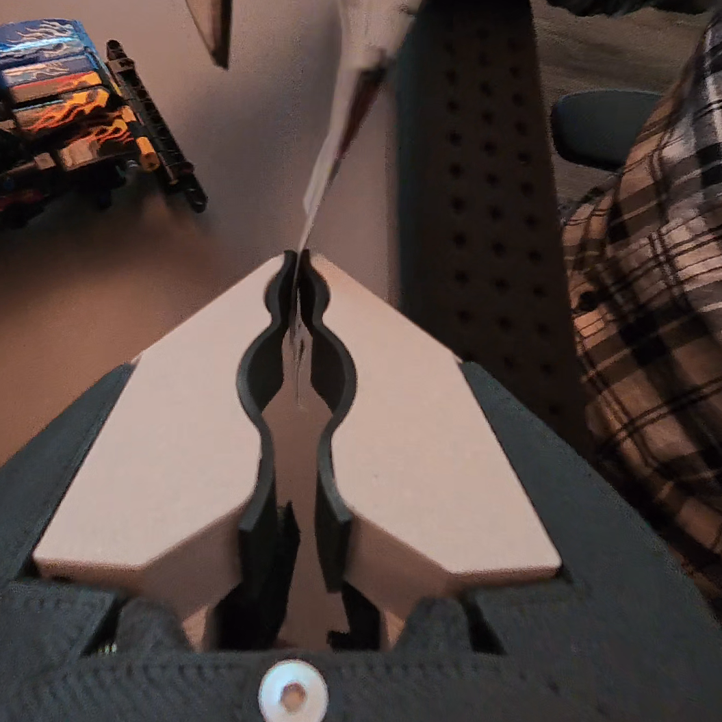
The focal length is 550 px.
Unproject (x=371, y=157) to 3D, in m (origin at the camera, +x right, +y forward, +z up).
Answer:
(0.004, 0.316, 0.122)

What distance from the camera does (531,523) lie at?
74 mm

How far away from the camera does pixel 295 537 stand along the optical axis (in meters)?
0.253

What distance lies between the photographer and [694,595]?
68 millimetres

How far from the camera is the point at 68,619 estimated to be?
5.8 cm

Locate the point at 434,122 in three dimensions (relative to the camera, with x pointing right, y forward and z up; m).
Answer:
(0.040, 0.309, 0.137)

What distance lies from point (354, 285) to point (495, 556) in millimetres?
64

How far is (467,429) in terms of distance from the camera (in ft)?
0.281

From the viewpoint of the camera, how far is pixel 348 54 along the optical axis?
121 millimetres

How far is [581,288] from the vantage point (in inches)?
13.78

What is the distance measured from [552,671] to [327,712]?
2.3 cm

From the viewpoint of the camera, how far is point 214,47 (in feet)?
0.420

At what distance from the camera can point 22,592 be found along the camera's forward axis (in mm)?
60

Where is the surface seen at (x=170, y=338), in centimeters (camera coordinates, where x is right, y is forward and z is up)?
(-3.6, 9.8, 0.5)
